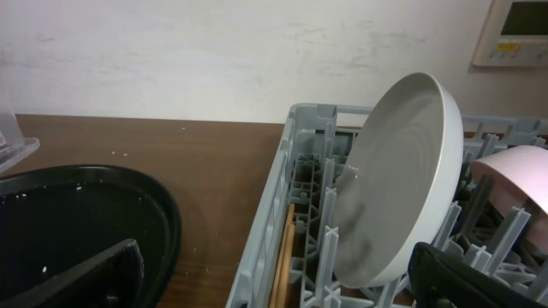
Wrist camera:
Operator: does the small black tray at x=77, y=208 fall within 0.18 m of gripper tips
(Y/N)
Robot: N.
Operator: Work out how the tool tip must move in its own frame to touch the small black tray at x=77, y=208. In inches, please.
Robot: 10.4 in left, 5.9 in down, 9.2 in forward.
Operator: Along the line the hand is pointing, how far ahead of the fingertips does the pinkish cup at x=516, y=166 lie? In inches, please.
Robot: Approx. 6.0 in.
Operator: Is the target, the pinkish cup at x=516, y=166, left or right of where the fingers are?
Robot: Right.
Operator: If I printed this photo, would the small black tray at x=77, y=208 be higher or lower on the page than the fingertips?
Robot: Higher.
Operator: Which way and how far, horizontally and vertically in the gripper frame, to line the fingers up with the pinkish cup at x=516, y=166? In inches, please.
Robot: 8.7 in right, 1.7 in down.
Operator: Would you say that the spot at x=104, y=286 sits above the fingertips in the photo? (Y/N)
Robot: N.
